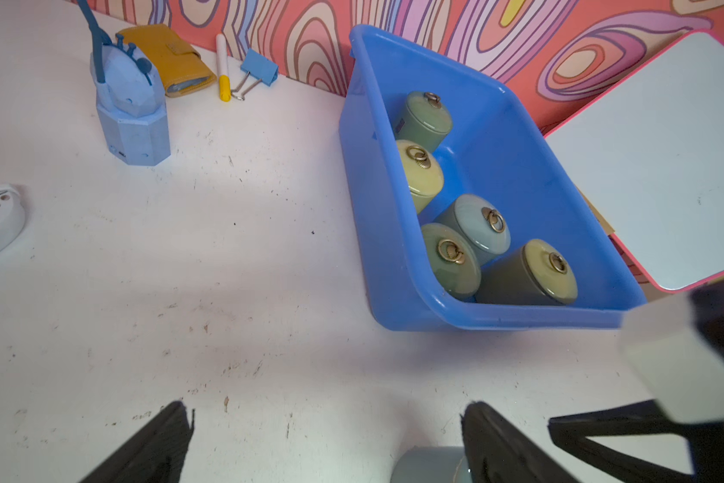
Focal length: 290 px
How far is the yellow wallet located at x=187, y=76 in front of your fingers, counting only the direction they point, in millimeters? Tell me briefly.

Roughly 369 millimeters.

Which direction, left or right, aligns the end effector with the yellow wallet located at x=187, y=76? Tell me briefly.

Looks like left.

